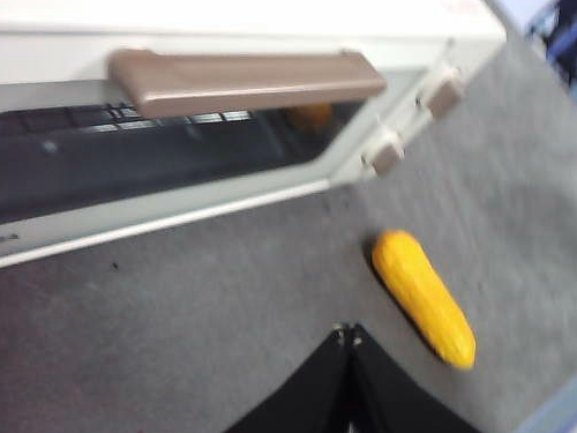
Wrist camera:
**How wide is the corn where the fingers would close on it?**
The corn has a width of 42mm.

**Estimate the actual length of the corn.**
Along its longest axis, the corn measures 140mm.

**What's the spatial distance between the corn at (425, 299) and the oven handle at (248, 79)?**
The oven handle lies at a distance from the corn of about 277mm.

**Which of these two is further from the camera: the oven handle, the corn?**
Measured from the camera, the farther of the oven handle and the corn is the corn.

